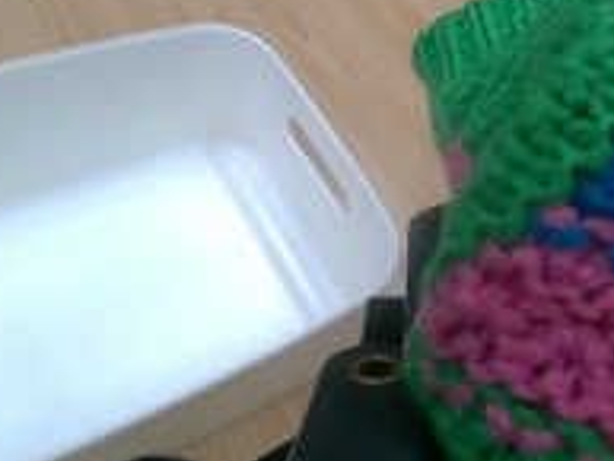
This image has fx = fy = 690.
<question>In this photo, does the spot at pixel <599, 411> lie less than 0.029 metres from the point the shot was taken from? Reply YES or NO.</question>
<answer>NO</answer>
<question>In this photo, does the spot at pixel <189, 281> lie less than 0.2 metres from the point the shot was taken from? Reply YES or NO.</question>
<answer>NO</answer>
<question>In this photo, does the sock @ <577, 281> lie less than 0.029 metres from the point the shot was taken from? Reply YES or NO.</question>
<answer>NO</answer>
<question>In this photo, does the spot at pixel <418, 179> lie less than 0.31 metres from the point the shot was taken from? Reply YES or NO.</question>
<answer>NO</answer>
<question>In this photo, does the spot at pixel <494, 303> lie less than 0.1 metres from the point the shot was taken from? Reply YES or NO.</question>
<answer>YES</answer>
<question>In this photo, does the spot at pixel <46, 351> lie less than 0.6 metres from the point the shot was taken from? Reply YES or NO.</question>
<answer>YES</answer>
